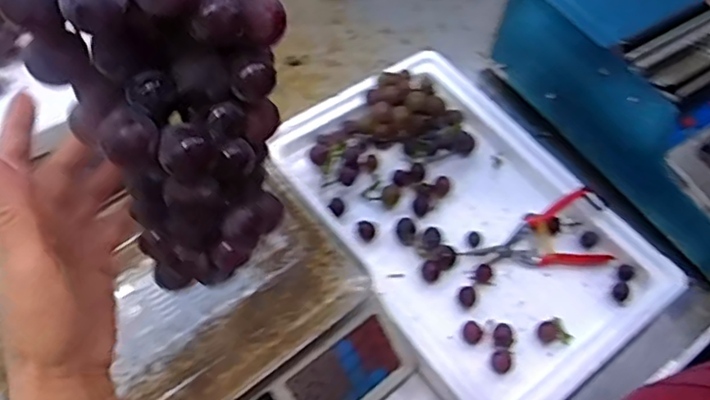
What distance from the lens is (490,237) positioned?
724 mm

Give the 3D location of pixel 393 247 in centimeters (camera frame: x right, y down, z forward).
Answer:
(4.5, 5.6, 71.2)

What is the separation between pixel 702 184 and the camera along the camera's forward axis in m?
0.680

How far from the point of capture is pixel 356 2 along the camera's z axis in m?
0.991

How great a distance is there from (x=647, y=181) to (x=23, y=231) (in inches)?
28.06

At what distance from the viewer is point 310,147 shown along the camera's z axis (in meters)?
0.762

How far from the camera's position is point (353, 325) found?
0.582m

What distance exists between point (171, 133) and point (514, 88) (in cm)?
69.6

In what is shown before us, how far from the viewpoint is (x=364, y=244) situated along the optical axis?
0.710 meters

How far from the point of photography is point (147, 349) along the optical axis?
541mm

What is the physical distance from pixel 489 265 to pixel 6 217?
0.544 metres

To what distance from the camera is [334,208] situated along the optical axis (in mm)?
723

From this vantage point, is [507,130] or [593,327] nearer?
[593,327]

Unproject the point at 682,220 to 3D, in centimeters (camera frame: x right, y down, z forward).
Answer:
(40.2, 2.5, 74.0)

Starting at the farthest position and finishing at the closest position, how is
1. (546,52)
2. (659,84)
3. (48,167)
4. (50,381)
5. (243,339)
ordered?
1. (546,52)
2. (659,84)
3. (243,339)
4. (48,167)
5. (50,381)

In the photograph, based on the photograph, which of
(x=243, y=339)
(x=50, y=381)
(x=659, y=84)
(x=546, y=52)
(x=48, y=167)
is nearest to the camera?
(x=50, y=381)

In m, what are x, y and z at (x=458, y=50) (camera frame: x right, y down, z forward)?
(0.165, -0.238, 0.958)

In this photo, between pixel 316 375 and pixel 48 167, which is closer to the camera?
pixel 48 167

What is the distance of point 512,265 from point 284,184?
0.938ft

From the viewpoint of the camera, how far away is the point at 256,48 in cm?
27.6

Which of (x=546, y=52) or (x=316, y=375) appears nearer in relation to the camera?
(x=316, y=375)

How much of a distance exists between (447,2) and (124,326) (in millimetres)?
737

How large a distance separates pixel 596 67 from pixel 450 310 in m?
0.340
